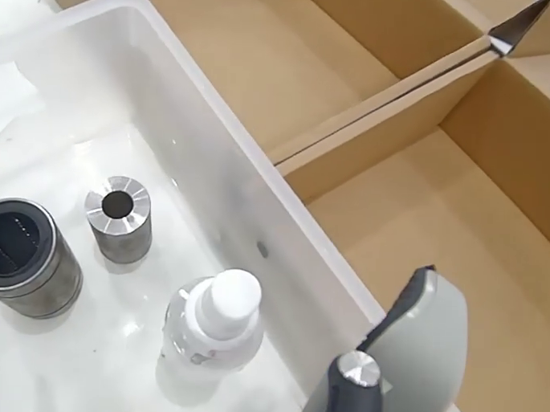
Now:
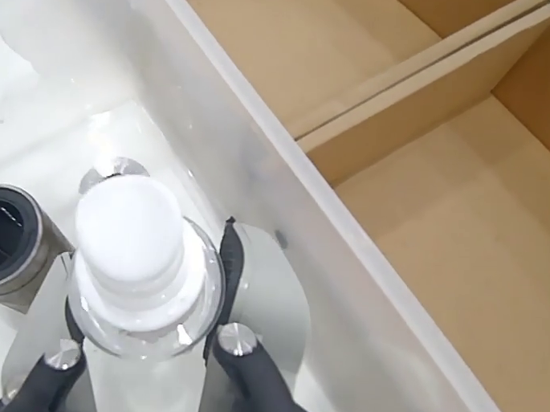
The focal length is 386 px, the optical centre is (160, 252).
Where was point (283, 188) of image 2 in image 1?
[265, 205]
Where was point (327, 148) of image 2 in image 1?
[300, 172]
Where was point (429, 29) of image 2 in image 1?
[388, 70]
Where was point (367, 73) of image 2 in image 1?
[333, 106]
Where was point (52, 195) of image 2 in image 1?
[56, 207]
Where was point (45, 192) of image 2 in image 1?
[45, 205]
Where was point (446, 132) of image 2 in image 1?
[401, 159]
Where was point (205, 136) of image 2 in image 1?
[195, 159]
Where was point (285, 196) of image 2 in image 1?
[266, 212]
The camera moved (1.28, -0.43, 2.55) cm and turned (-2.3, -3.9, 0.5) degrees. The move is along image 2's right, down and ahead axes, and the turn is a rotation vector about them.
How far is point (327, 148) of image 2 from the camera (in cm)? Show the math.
Match in image 1: (300, 172)
Lens distortion: small
With the camera's turn undone = (300, 172) rotated by (2.3, 3.9, -0.5) degrees = (331, 152)
Parallax in x = 331 - 327 = 4 px, too small to triangulate
Depth by eye: about 18.5 cm
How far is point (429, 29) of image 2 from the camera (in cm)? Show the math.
Match in image 1: (388, 70)
Lens distortion: too large to triangulate
Depth by eye: about 26.9 cm
